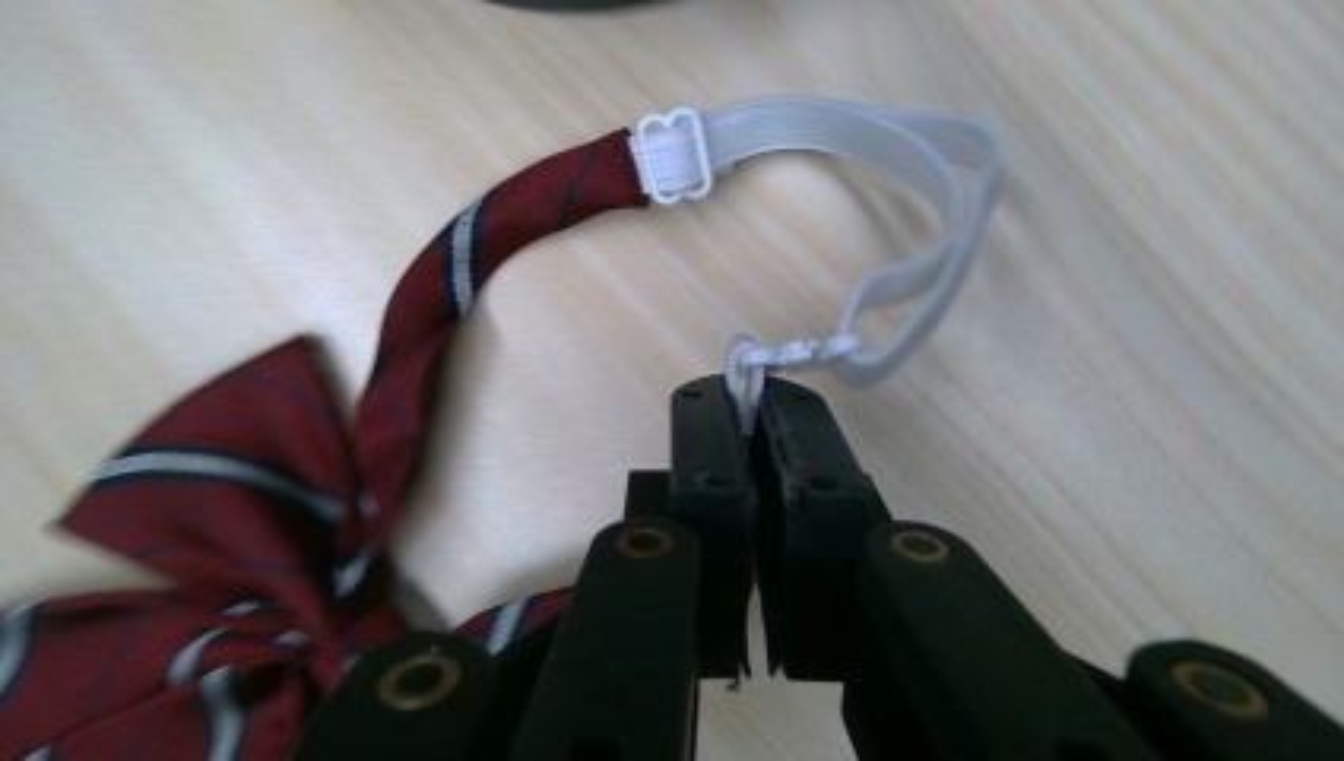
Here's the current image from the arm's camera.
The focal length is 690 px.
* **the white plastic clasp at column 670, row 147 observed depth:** 4.9 inches.
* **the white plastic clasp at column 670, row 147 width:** 0.5 inches.
